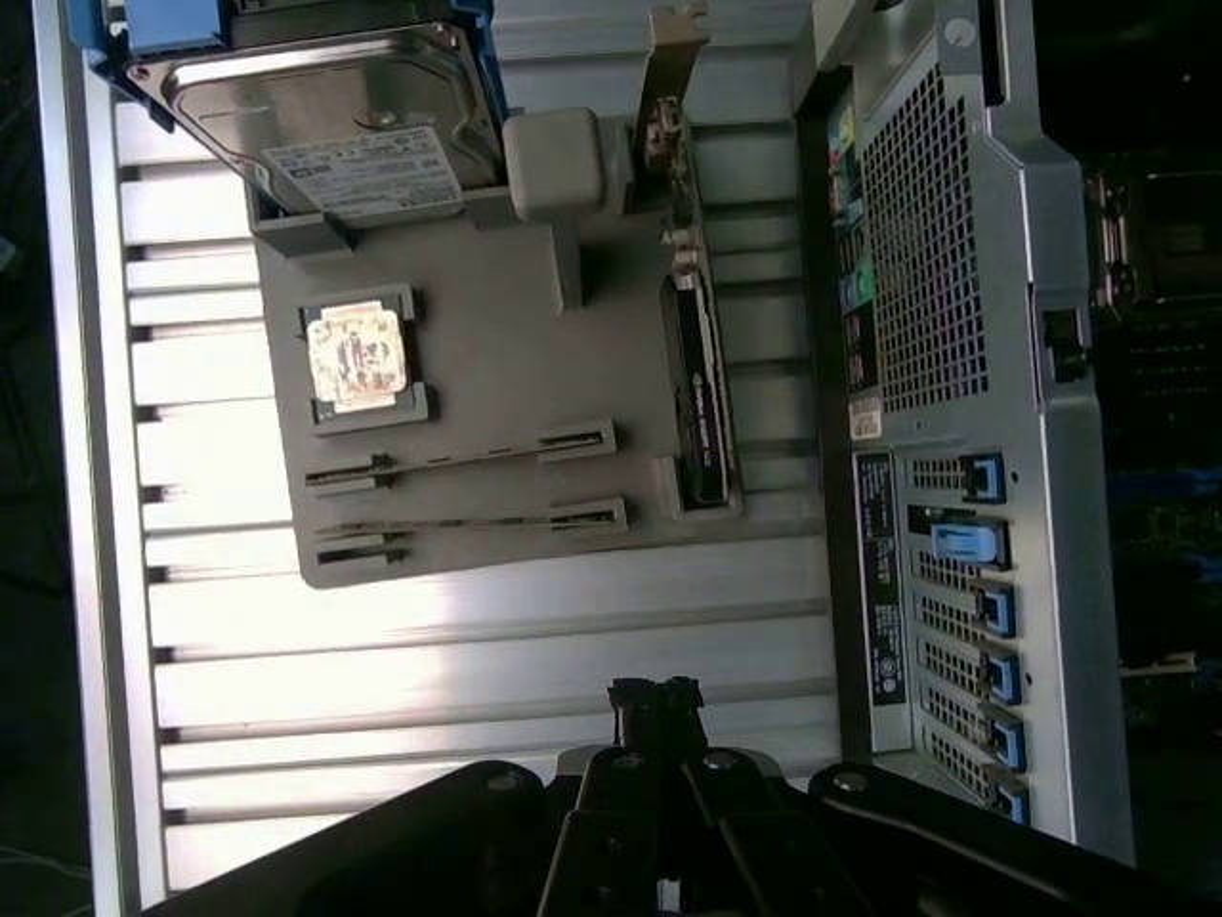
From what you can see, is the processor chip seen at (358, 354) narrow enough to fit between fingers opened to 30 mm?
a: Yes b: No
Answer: b
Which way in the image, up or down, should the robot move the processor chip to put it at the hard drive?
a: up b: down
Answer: a
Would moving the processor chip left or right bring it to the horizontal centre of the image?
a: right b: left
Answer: a
